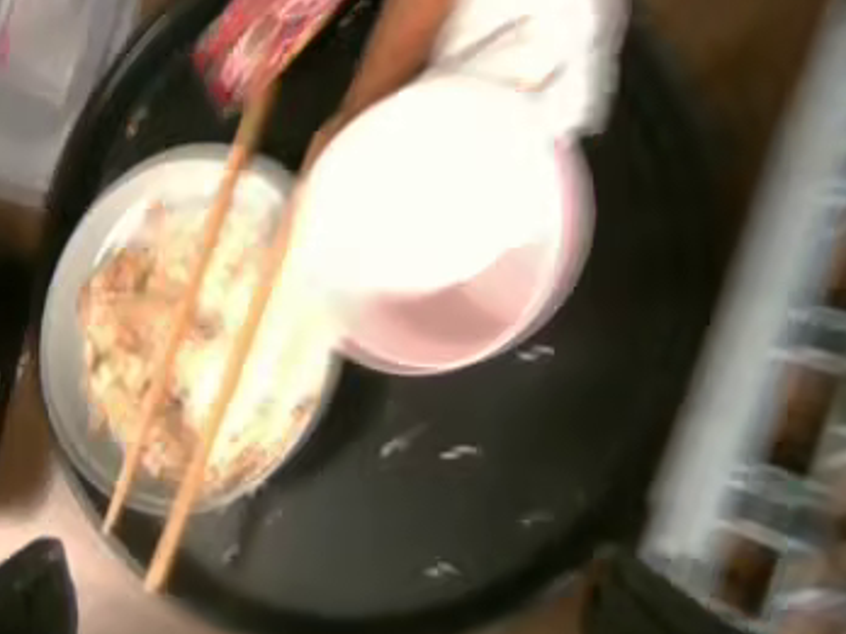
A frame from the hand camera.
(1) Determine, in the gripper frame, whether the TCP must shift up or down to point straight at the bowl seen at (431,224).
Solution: Move down.
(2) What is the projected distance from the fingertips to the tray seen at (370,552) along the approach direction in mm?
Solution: Approx. 215 millimetres.
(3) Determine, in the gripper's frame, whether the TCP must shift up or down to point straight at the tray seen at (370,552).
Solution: It's down in the gripper's frame.
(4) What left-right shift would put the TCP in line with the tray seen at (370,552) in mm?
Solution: From here, 25 millimetres right.
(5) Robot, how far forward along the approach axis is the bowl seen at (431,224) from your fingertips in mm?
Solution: 286 millimetres more.
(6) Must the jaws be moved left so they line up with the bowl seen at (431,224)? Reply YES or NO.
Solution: NO
